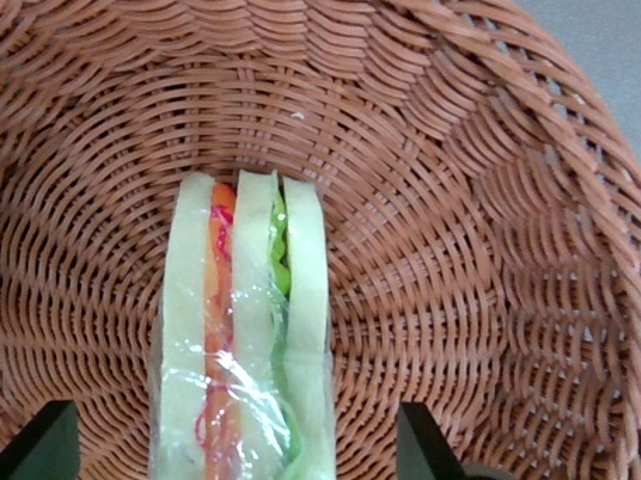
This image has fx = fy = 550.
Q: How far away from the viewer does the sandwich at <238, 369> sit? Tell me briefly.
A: I'd estimate 15.6 centimetres.
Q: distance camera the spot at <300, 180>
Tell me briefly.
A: The spot at <300, 180> sits about 19.8 centimetres away.
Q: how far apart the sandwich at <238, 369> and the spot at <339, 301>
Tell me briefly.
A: Somewhere around 6.4 centimetres.
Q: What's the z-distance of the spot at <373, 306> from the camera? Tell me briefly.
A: The depth is 21.1 centimetres.
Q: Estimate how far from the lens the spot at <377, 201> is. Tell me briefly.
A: The spot at <377, 201> sits about 20.1 centimetres away.
